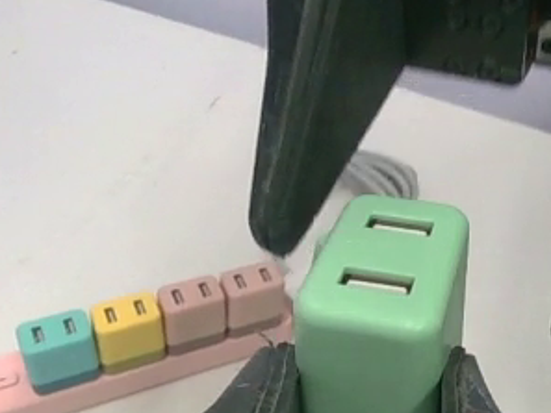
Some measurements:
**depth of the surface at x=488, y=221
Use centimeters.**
67.2cm

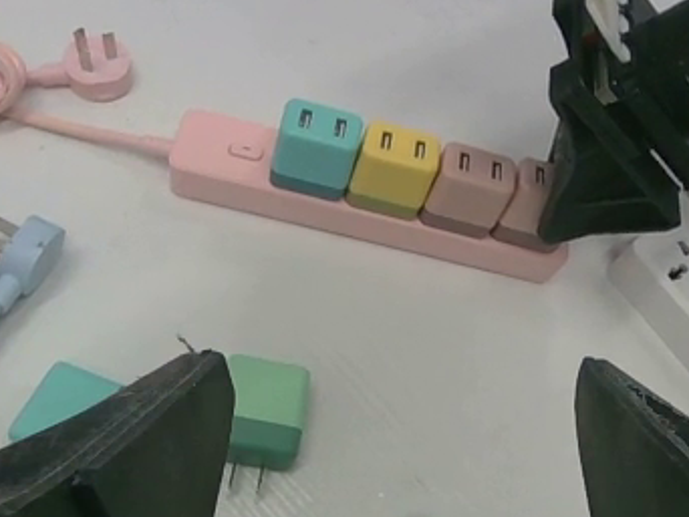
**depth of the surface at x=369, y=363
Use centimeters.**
41.8cm

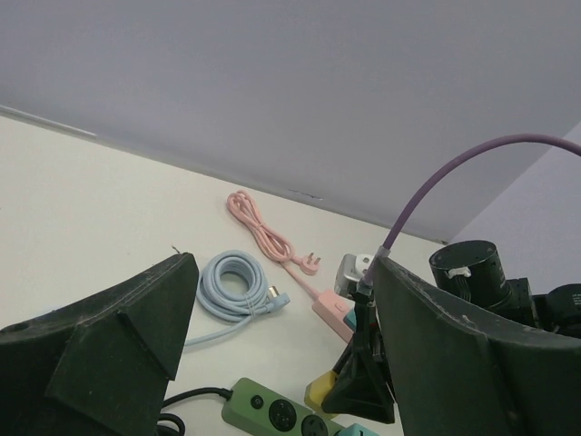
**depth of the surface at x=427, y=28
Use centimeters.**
63.1cm

